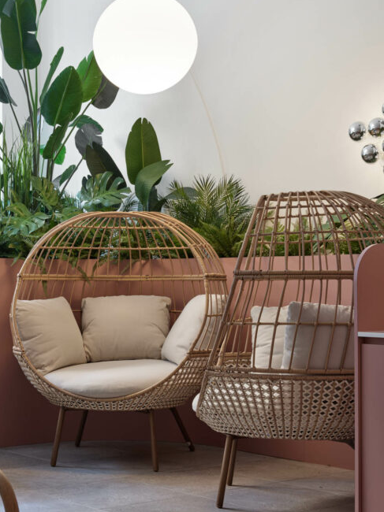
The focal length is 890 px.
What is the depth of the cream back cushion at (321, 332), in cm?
360.5
